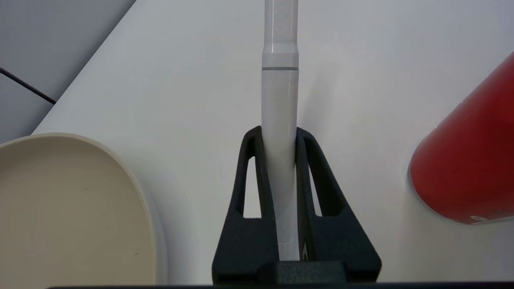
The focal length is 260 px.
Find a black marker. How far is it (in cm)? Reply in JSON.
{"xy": [279, 100], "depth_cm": 11.0}
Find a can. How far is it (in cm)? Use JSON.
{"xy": [469, 160], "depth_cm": 10.7}
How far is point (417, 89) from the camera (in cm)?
18.8
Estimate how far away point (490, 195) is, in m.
0.105
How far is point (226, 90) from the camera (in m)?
0.225
